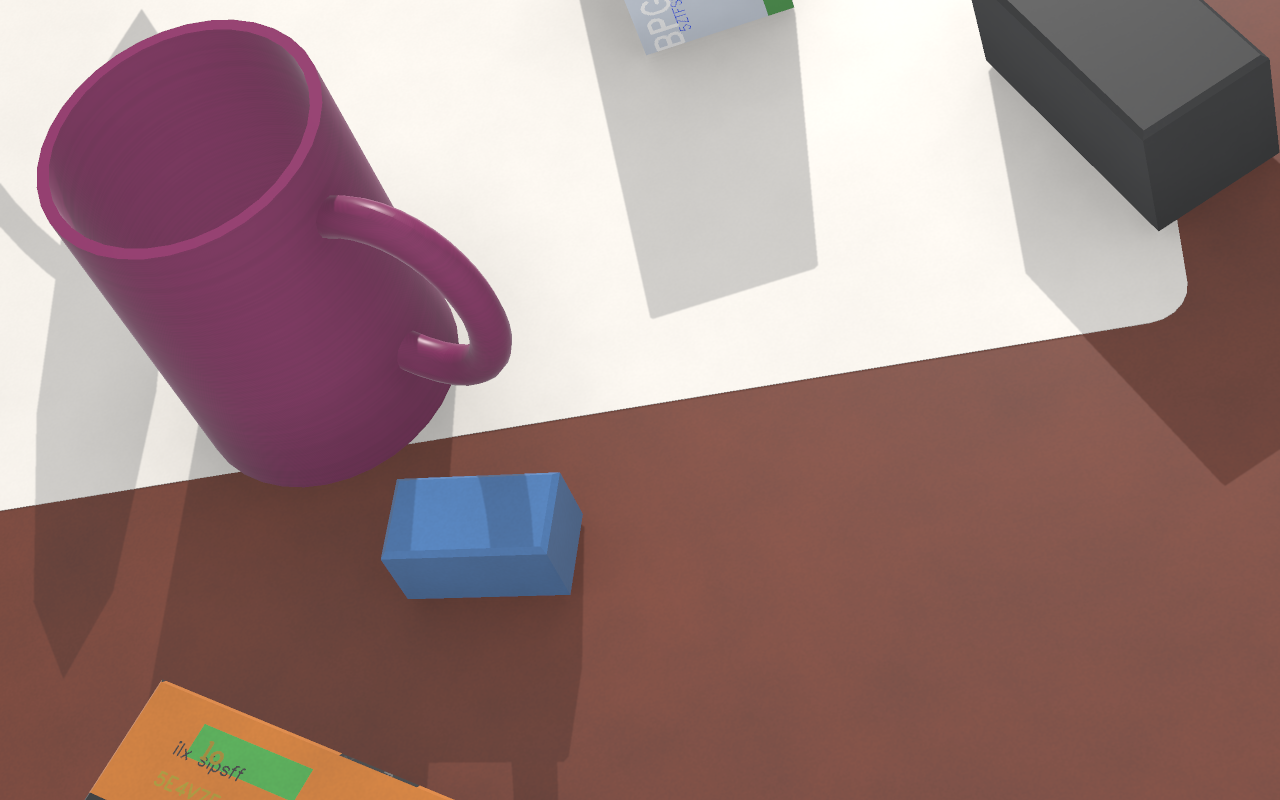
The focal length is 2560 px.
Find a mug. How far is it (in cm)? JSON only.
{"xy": [279, 280], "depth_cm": 57.9}
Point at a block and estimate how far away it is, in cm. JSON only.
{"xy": [483, 536], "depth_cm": 59.0}
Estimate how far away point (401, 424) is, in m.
0.633
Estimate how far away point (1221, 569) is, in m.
0.559
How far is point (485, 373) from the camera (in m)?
0.603
